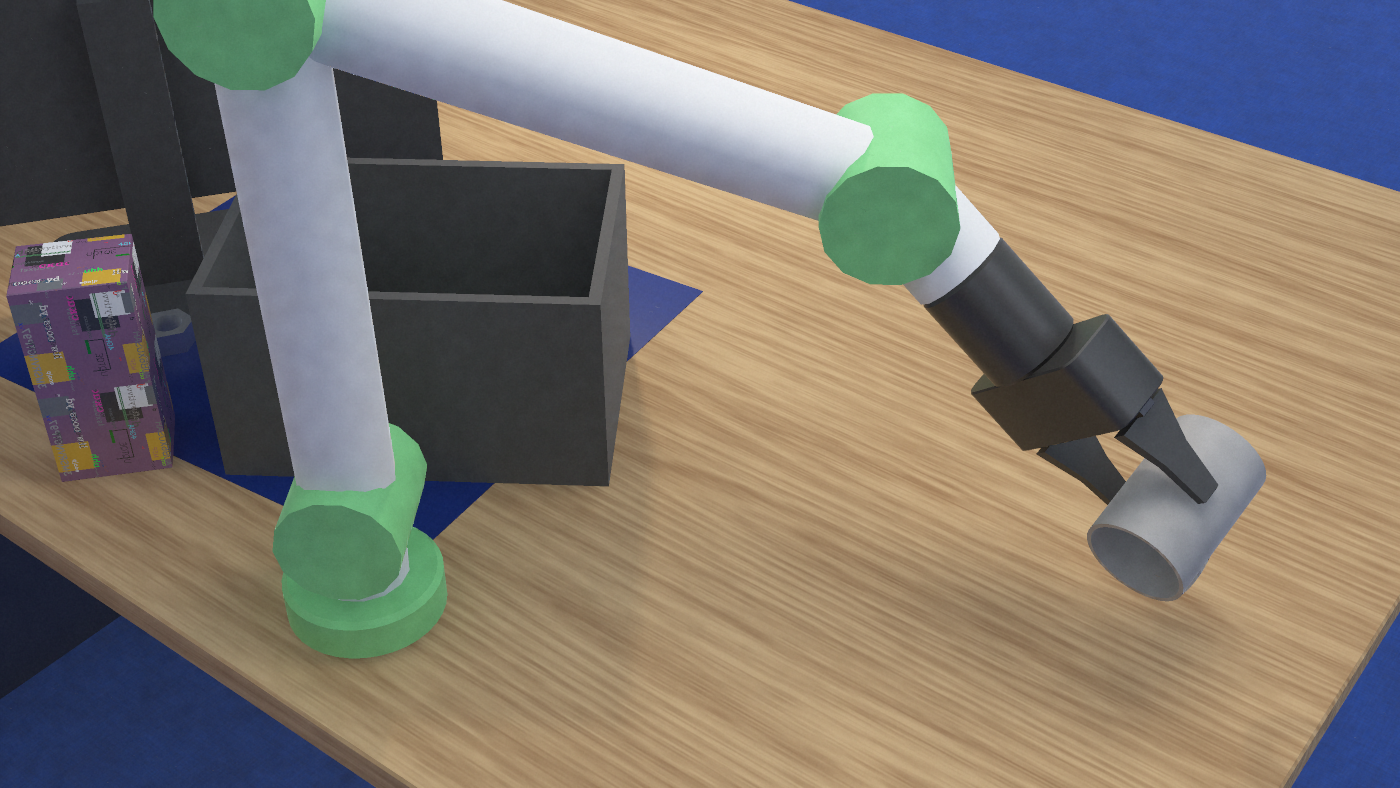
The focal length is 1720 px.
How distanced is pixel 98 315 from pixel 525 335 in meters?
0.312

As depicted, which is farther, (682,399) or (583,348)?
(682,399)

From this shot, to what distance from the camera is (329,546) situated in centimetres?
113.3

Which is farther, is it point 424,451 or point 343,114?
point 343,114

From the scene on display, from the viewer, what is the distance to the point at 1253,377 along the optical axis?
1441mm

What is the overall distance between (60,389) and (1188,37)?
9.990 feet

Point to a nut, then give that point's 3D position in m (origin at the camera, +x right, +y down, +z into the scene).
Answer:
(173, 331), at (-0.447, -0.053, 1.462)

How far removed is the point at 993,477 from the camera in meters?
1.340

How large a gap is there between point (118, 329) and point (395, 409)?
209 mm

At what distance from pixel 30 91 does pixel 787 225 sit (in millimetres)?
676

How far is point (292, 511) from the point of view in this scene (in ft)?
3.666

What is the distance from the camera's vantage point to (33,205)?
1.488 meters

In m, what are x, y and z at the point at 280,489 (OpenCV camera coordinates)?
(-0.324, 0.074, 1.330)

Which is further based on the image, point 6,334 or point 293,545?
point 6,334

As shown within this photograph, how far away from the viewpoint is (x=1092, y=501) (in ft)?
4.321

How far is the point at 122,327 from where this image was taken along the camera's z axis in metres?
1.266

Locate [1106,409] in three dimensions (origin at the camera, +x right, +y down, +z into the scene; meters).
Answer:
(0.249, 0.009, 1.054)

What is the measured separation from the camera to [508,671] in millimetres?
1179
